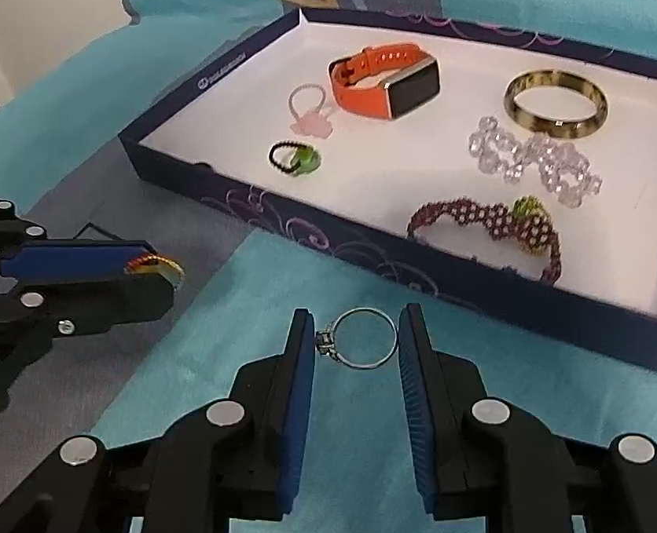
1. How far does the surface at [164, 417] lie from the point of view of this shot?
17 centimetres.
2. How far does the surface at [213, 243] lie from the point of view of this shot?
23 centimetres.
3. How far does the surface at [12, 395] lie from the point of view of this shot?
19 centimetres.
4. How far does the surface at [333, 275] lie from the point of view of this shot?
20 centimetres.
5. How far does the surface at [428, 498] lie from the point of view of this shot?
7 centimetres.
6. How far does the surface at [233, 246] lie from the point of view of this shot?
23 centimetres.
